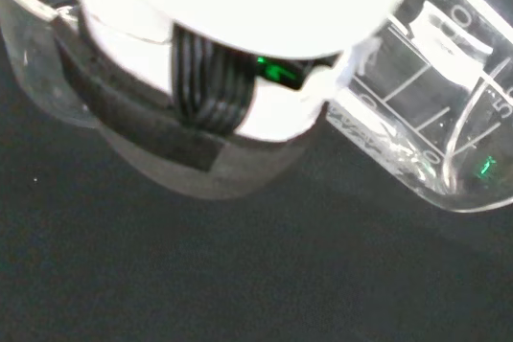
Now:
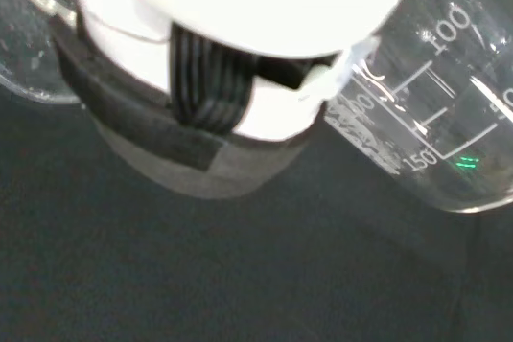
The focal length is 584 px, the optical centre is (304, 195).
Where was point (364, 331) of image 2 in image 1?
out of view
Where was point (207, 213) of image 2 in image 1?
[255, 224]
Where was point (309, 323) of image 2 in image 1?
[375, 336]
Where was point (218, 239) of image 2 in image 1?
[268, 250]
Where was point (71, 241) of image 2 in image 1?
[120, 257]
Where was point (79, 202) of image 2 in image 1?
[126, 219]
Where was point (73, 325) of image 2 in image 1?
[125, 339]
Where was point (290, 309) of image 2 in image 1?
[352, 322]
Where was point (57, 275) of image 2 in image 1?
[108, 290]
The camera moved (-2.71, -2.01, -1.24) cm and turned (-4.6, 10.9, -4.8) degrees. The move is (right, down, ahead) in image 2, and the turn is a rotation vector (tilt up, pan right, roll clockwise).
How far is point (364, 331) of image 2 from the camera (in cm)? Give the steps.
In image 1: out of view, so can't triangulate
Depth ≈ 31.2 cm
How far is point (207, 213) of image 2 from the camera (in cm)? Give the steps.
In image 1: (255, 224)
Lens distortion: small
With the camera's turn undone = (255, 224) rotated by (4.6, -10.9, 4.8) degrees = (140, 168)
Shift in x = 140 - 207 = -67 px
Pixels from centre = 140 - 304 = -164 px
Depth = (focal length · move right - pixels from centre · move ahead) / shift = (584 · (-2.71) - (-164) · (-1.24)) / (-67) = (-1582.64 - 203.36) / (-67) = -1786 / (-67) = 26.7 cm
